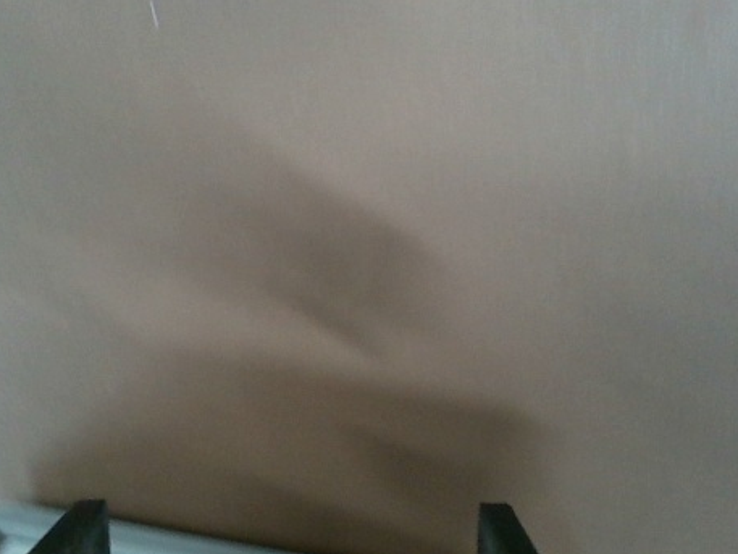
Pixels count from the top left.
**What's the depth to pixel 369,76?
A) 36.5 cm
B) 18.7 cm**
B

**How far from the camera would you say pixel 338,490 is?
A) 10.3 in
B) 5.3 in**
A

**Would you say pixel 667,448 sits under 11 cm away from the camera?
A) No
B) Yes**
A

